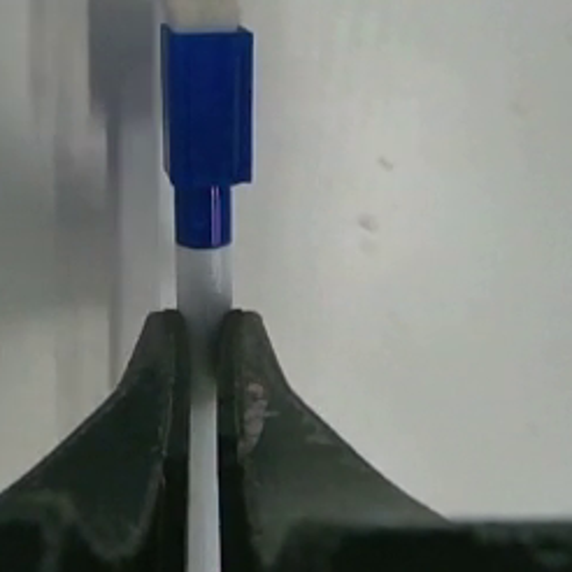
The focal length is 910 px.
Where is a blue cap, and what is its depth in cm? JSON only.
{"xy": [203, 63], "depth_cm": 12.5}
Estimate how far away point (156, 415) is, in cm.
9.8
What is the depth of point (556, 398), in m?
0.224
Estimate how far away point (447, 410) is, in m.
0.207
